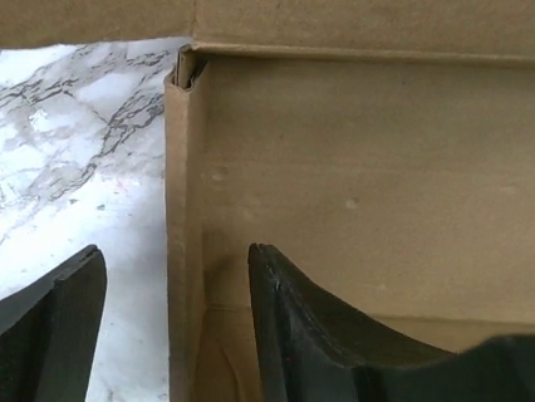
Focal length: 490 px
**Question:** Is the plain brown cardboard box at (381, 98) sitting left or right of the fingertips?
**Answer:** right

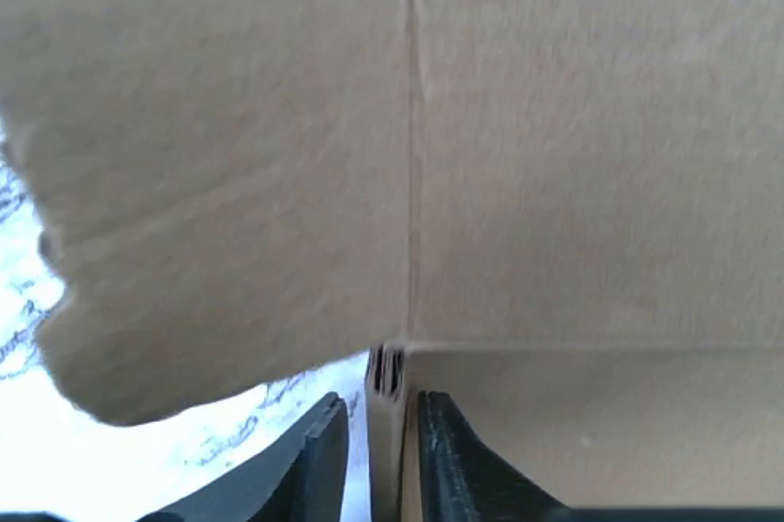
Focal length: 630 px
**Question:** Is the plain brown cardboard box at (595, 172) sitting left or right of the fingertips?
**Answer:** right

